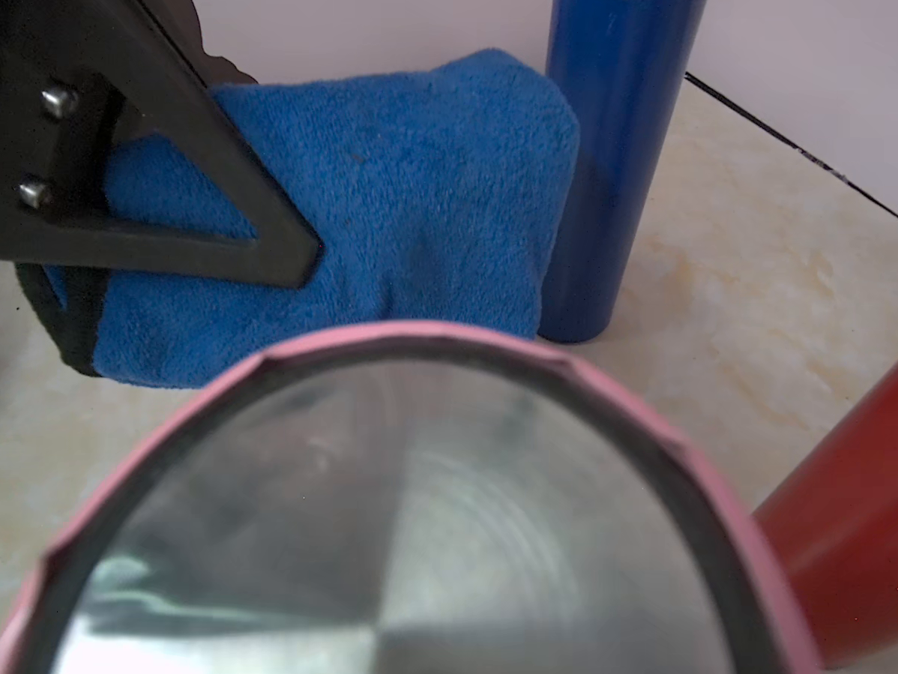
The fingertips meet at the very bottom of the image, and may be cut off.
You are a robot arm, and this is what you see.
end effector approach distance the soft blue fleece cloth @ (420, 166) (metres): 0.09
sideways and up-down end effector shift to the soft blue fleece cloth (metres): 0.01 to the left; 0.07 up
